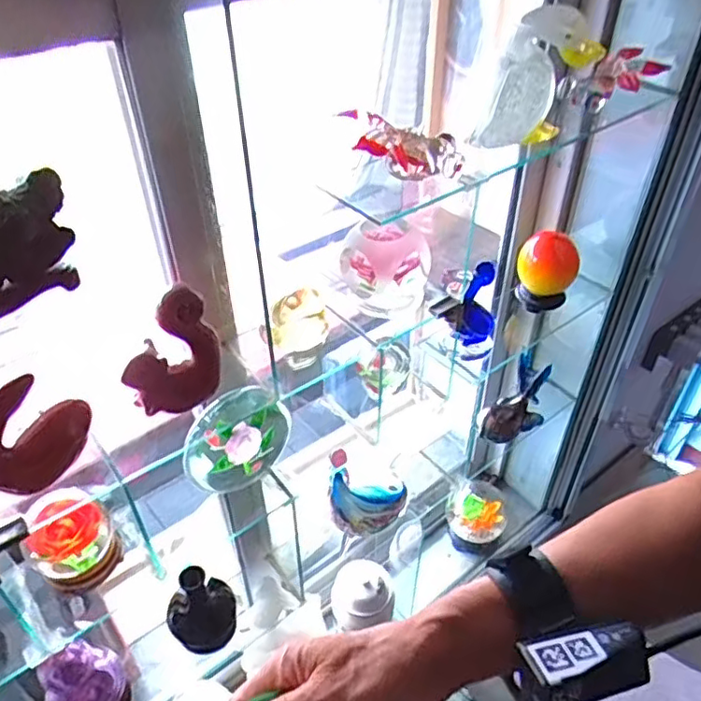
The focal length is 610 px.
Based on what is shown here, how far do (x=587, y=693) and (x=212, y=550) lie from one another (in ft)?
2.991

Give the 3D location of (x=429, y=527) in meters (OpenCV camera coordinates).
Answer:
(0.152, 0.341, 1.179)

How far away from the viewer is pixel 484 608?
13.88 inches

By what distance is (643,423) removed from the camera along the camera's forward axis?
4.254 ft

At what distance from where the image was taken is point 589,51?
56.2 cm

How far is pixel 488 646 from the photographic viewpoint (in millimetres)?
347

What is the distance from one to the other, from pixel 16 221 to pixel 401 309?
355 millimetres

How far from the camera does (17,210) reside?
1.268 feet

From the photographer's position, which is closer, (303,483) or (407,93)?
(303,483)

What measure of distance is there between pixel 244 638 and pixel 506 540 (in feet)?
1.863

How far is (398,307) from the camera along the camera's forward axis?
62.0 centimetres

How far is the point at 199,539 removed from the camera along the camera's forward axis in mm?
1116

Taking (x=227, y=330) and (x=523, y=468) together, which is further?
(x=523, y=468)

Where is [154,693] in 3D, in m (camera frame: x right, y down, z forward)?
(-0.302, 0.531, 0.947)

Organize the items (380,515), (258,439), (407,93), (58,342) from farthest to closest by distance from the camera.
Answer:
1. (407,93)
2. (380,515)
3. (58,342)
4. (258,439)

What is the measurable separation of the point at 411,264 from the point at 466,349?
232 millimetres

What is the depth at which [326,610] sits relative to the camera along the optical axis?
101.8 cm

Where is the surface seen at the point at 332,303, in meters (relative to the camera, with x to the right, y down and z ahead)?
(-0.028, -0.073, 0.951)

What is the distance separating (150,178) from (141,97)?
2.70 inches

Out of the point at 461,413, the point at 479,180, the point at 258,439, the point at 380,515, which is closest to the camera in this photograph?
the point at 479,180

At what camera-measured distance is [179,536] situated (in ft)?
3.777

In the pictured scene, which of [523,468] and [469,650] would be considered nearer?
[469,650]

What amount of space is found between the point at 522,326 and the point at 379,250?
42.8 cm
